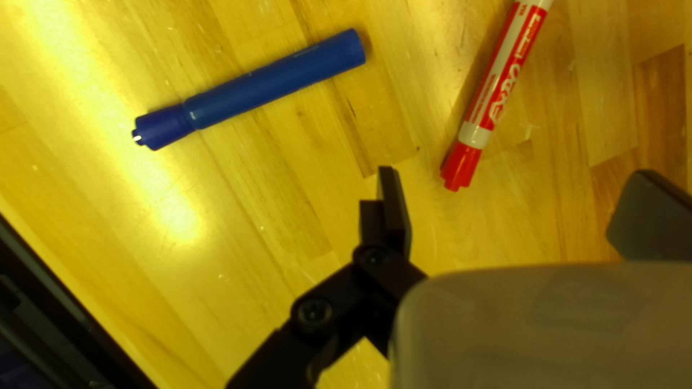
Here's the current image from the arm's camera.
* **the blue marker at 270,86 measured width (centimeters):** 1.6
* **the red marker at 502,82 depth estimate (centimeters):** 20.4
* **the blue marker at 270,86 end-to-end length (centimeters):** 11.9
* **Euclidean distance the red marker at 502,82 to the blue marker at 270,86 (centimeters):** 12.2
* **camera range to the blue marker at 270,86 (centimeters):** 18.4
